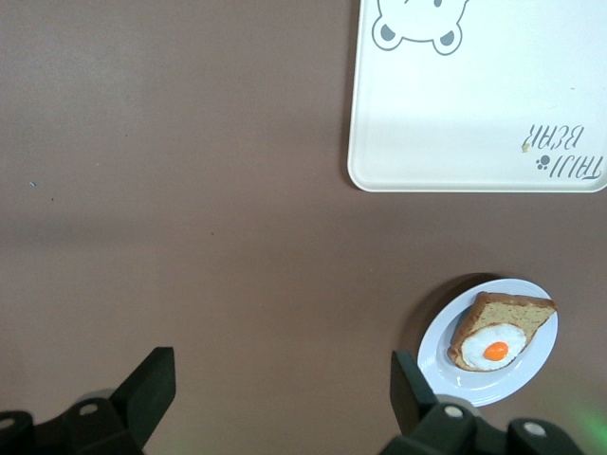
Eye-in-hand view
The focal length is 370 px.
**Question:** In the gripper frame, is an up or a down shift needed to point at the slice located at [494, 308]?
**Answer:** down

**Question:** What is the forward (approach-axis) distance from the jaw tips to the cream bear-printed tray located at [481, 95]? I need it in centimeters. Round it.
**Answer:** 28

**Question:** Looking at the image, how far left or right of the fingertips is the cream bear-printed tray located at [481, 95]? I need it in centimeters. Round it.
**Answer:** 22 right

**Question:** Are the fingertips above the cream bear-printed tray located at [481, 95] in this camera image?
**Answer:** no

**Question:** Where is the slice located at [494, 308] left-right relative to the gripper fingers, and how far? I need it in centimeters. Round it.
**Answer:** 26 right

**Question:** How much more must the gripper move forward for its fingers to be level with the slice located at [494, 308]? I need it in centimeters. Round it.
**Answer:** 31

